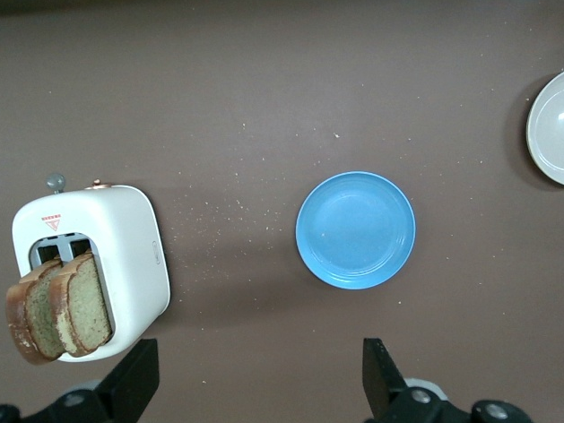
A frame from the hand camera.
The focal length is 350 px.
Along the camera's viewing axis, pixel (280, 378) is 62.5 cm out.
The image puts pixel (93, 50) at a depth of 55.9 cm.
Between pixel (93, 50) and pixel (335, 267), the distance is 53.4 cm.
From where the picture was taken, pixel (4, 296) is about 60.2 cm away.
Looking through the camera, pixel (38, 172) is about 58.0 cm away.
